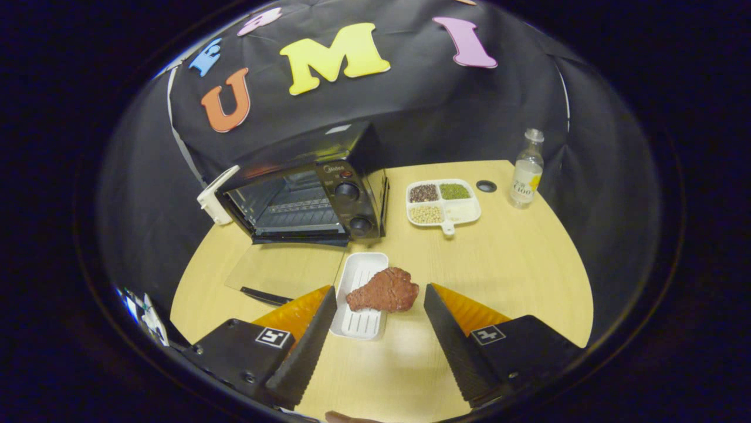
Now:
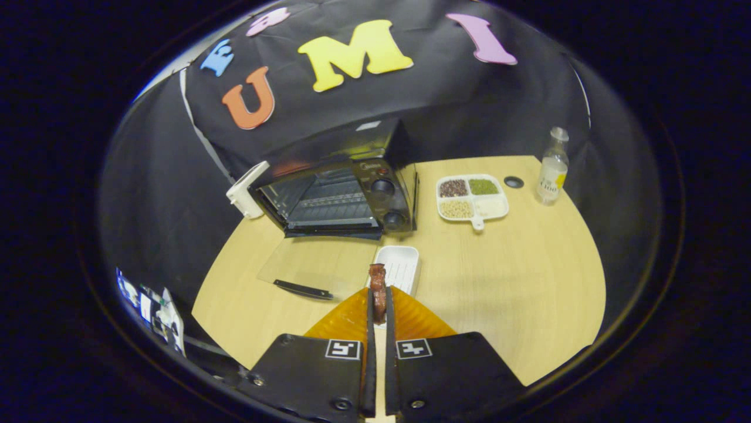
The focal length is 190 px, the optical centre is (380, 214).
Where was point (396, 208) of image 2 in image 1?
[362, 213]
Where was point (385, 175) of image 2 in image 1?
[348, 178]
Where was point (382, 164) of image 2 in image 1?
[345, 167]
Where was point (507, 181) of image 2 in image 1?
[479, 185]
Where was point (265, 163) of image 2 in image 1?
[236, 167]
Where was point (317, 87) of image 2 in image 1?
[292, 90]
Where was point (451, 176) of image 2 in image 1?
[422, 181]
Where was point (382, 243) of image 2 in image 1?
[350, 250]
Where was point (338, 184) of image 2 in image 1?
[308, 190]
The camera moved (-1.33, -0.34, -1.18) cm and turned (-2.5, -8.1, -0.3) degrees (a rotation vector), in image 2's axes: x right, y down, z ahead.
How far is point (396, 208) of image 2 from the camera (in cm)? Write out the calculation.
Same point in image 1: (362, 213)
Lens distortion: small
Corrected for the turn = (362, 213) rotated by (2.5, 8.1, 0.3) degrees = (389, 205)
Shift in x = 389 − 396 = -7 px, too small to triangulate
Estimated depth ≈ 31.4 cm
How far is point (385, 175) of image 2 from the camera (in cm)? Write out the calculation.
Same point in image 1: (348, 178)
Lens distortion: small
Corrected for the turn = (348, 178) rotated by (2.5, 8.1, 0.3) degrees = (375, 170)
Shift in x = 375 − 385 = -10 px
Pixels from centre = 375 − 380 = -5 px
Depth = (focal length × move right − pixels from centre × move ahead) ÷ shift = (190 × (-1.33) − (-5) × (-1.18)) ÷ (-10) = (-252.7 − 5.9) ÷ (-10) = -258.6 ÷ (-10) = 25.9 cm
